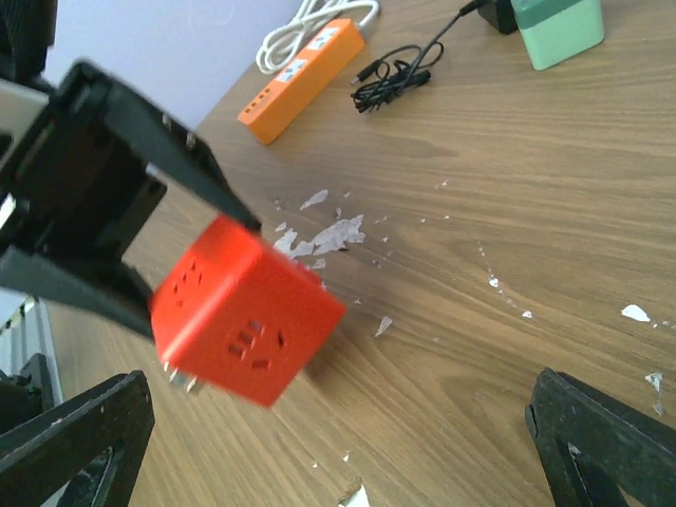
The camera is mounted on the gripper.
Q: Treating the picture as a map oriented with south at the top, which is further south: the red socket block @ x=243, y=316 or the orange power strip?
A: the orange power strip
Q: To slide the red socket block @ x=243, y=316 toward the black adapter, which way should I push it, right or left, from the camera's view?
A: right
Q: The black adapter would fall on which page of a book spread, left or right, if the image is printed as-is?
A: right
